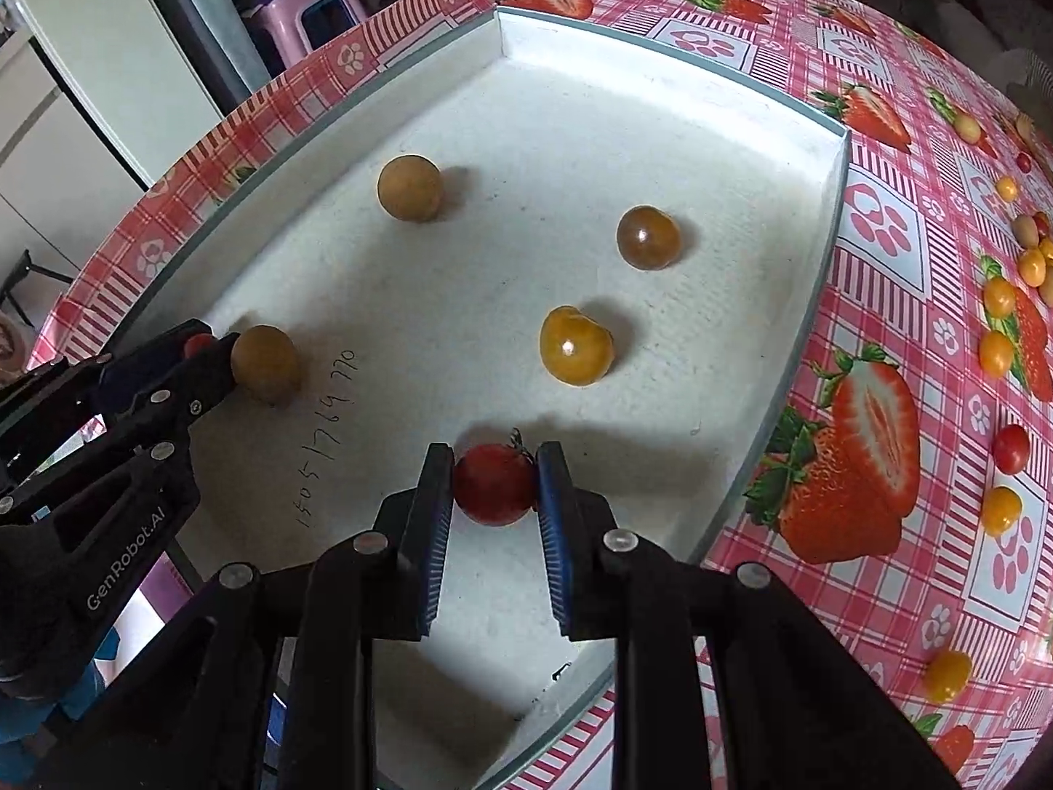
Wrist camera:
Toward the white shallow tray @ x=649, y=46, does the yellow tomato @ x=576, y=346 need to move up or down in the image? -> Up
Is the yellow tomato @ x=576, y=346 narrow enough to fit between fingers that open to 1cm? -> No
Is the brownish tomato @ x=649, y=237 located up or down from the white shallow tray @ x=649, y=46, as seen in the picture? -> Down
